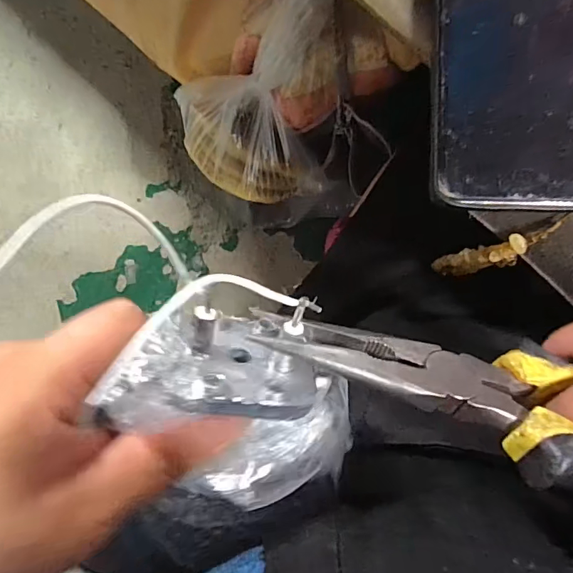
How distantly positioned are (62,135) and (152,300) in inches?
16.42

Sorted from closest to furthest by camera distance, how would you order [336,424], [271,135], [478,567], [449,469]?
[478,567] → [336,424] → [449,469] → [271,135]

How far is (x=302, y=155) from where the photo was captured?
1.691 feet

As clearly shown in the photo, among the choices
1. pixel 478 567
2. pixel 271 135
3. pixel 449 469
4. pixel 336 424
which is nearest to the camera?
pixel 478 567

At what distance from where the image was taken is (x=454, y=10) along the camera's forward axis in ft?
0.63

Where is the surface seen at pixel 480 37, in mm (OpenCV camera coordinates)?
(82, -105, 189)

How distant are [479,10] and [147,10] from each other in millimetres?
419

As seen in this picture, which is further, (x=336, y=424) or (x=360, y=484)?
(x=360, y=484)

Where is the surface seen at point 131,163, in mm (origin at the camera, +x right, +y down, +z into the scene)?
(-336, -270, 1020)

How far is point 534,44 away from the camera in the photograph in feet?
0.61

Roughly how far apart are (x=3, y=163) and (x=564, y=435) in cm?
117.6

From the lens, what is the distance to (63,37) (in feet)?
3.37

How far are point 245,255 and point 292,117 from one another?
55.6 cm

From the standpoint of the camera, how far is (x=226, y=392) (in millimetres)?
145

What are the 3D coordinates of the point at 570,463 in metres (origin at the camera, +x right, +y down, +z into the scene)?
(0.088, 0.055, 0.139)

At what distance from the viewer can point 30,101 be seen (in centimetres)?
103.3

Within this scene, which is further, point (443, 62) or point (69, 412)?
point (443, 62)

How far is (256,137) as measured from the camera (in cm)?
48.6

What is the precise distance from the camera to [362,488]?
0.727ft

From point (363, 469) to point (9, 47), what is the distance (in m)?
1.21

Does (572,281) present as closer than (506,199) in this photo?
No

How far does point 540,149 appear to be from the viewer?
0.19m

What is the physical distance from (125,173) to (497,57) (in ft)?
3.12
